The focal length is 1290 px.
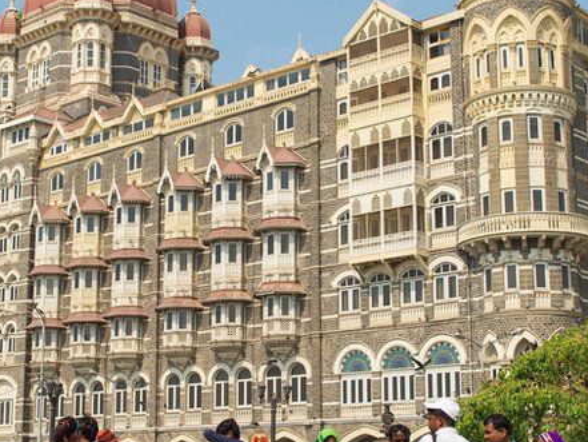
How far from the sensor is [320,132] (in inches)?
2009

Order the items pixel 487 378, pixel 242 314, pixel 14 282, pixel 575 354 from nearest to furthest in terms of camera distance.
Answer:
pixel 575 354 → pixel 487 378 → pixel 242 314 → pixel 14 282

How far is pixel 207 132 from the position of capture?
55625 mm

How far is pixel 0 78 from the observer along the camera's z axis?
72467 mm

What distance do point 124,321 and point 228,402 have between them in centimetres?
668

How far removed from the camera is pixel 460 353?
4512 cm

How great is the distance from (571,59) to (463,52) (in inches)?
152

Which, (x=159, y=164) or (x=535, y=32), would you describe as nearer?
(x=535, y=32)

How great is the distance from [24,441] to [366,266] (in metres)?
21.3

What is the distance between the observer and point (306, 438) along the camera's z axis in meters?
49.3

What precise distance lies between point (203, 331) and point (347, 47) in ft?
43.7

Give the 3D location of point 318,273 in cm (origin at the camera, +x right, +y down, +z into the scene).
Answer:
(93, 201, 5011)

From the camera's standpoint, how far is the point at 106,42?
6713 centimetres

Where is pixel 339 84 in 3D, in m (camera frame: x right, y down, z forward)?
(1.78, -5.35, 50.66)

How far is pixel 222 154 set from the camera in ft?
180

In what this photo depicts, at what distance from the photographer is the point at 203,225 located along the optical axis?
54556 mm

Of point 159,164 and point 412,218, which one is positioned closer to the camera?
point 412,218

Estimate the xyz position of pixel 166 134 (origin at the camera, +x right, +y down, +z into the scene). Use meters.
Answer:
(-5.69, -3.86, 57.45)

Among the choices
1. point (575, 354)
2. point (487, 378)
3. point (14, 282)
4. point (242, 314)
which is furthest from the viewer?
point (14, 282)

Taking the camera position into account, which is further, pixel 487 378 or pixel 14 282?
pixel 14 282

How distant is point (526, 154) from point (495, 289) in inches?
187

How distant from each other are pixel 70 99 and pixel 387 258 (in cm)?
2564

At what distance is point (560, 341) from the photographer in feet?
120
